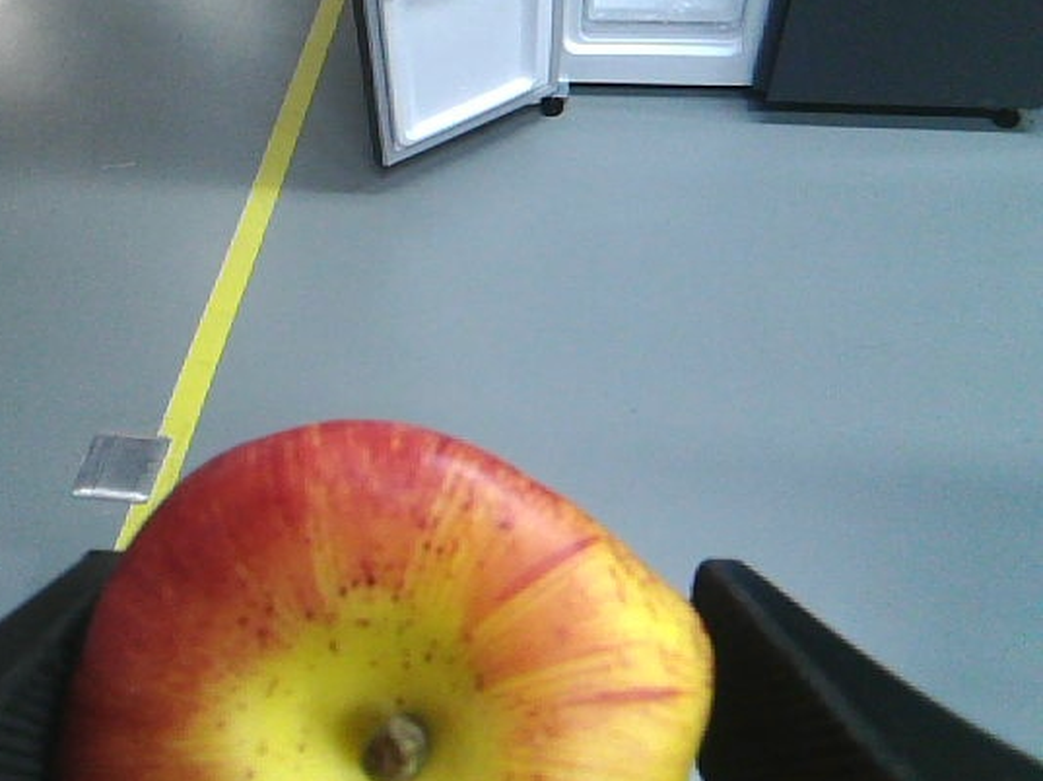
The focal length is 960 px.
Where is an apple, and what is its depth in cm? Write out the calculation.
Position in the image: (375, 663)
Opposite edges: (84, 651), (709, 651)
Size in the image = 709 - 84 = 625 px
Physical size ≈ 6.7 cm
Distance = focal length * physical size / size in the image = 960 * 6.7 / 625 = 10.3 cm
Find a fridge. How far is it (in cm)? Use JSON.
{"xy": [474, 35], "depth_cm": 164.3}
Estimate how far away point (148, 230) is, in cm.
175.7
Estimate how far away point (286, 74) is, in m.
2.027
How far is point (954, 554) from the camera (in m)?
1.243
